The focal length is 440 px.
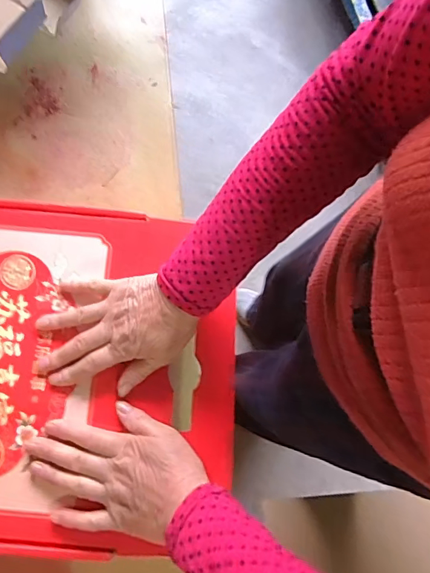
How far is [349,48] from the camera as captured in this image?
0.309m

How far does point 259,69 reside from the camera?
4.707 feet

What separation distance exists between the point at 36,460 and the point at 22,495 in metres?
0.034

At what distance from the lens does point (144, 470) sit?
413mm

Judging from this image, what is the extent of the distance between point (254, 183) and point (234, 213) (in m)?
0.031

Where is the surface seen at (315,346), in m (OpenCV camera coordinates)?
(0.094, 0.054, 0.461)

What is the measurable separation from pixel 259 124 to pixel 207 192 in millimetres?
298

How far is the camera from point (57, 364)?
0.438 meters

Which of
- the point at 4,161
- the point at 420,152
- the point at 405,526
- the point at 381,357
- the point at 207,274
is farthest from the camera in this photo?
the point at 405,526

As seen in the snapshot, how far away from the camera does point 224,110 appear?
4.538 feet

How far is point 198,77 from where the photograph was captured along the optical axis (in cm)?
139.8

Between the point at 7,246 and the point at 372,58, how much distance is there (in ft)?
1.284

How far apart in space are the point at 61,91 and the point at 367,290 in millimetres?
519

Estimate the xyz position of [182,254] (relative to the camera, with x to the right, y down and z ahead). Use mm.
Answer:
(-34, -33, 414)

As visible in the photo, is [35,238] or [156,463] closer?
[156,463]

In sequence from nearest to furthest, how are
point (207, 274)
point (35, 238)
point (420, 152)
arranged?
1. point (420, 152)
2. point (207, 274)
3. point (35, 238)

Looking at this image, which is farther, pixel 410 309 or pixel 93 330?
pixel 93 330

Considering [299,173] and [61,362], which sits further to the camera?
[61,362]

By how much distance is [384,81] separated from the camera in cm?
29.0

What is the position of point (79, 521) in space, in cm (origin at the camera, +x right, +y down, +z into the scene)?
(-12.7, 21.0, 42.1)

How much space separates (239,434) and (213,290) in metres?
0.659

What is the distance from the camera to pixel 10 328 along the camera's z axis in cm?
44.8

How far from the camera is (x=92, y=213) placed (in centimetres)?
48.3
